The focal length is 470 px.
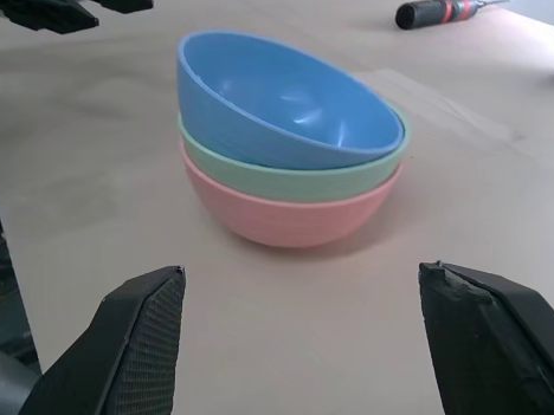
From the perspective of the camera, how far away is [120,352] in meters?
0.063

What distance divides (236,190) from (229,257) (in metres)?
0.047

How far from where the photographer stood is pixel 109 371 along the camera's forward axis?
0.197ft

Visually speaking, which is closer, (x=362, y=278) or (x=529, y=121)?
(x=362, y=278)

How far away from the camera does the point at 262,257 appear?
27.5 centimetres

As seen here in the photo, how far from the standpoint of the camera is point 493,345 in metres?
0.069

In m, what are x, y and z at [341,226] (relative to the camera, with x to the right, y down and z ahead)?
(0.035, 0.011, 0.259)

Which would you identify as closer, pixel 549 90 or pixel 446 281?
pixel 446 281

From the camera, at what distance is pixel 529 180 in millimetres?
366

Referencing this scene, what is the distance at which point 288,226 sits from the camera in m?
0.251

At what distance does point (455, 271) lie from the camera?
90 millimetres

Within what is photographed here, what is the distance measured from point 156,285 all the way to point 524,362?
0.198 ft

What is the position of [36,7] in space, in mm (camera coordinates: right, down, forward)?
(-187, -156, 357)

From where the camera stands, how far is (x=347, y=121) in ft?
1.022

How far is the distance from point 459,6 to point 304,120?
48.4 centimetres

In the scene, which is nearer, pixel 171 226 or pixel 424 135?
pixel 171 226

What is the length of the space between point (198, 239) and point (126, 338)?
21.7 cm

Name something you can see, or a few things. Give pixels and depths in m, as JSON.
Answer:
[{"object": "salmon-pink plastic bowl", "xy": [289, 214], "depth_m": 0.244}, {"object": "small sky-blue plastic bowl", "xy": [283, 102], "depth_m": 0.318}, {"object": "pale mint-green plastic bowl", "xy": [295, 173], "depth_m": 0.228}]
